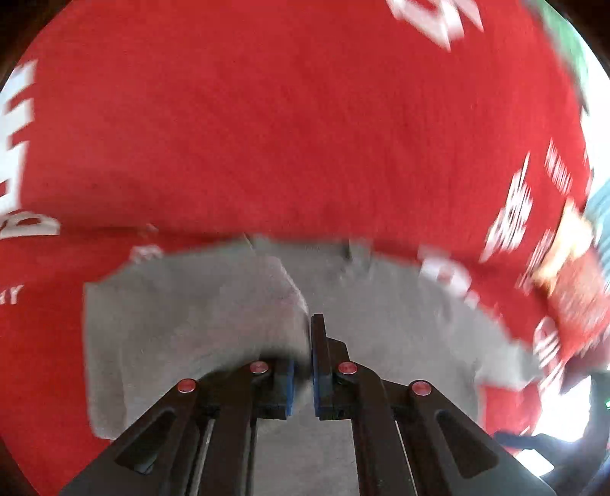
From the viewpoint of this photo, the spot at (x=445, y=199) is 275 mm away.
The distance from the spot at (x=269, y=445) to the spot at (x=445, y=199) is 353 mm.
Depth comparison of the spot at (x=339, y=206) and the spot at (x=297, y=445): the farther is the spot at (x=339, y=206).
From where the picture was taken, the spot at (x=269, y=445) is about 160 mm away.
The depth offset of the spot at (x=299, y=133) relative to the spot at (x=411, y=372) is -52 mm.
